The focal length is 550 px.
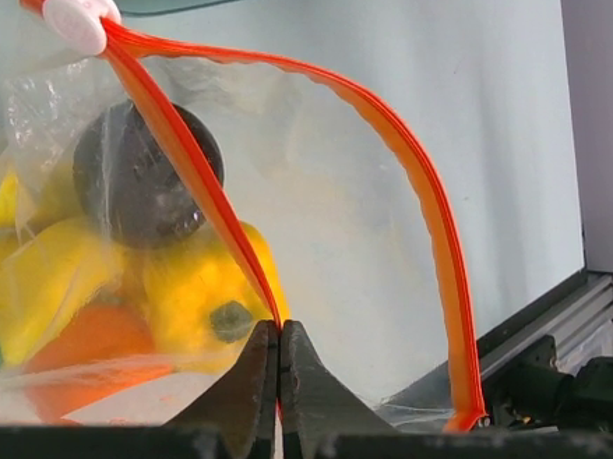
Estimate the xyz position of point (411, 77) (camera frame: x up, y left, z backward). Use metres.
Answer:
(0.148, -0.102, -0.547)

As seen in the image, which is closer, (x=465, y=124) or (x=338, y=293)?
(x=338, y=293)

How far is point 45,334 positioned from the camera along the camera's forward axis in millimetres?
224

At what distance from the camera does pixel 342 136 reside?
0.48 meters

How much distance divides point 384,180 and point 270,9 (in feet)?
0.59

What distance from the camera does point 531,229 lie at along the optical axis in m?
0.71

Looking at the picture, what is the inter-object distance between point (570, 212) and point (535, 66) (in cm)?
21.2

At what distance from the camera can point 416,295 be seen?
1.822 ft

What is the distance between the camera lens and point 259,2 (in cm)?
42.9

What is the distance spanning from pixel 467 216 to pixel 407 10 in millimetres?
224

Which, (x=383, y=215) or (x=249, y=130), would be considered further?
(x=383, y=215)

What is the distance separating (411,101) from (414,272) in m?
0.17

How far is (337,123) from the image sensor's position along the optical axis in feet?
1.54

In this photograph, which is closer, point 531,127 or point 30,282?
point 30,282

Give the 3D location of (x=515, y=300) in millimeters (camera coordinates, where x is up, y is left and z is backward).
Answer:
(-90, -263, -689)

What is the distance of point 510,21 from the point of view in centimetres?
66.3

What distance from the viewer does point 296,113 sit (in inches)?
17.56
